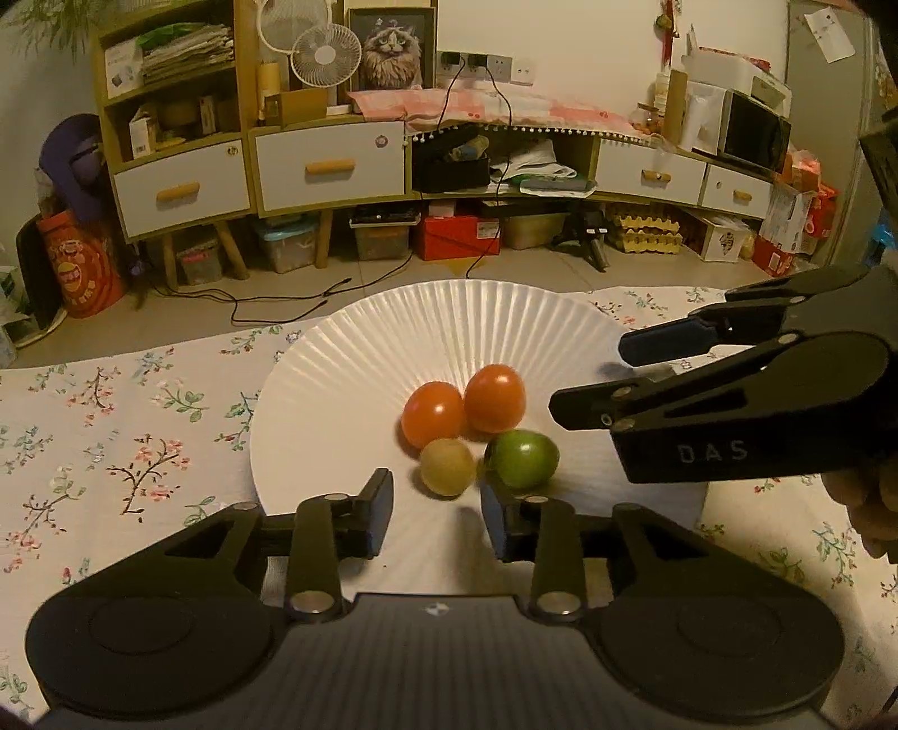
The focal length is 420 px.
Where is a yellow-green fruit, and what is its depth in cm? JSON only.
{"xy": [447, 462], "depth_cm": 17.6}
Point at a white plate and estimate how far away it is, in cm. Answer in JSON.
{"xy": [331, 401], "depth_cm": 20.3}
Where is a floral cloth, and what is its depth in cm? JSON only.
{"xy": [119, 452], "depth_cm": 19.5}
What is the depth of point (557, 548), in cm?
7.7
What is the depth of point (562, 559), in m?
0.073
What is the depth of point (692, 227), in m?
1.260
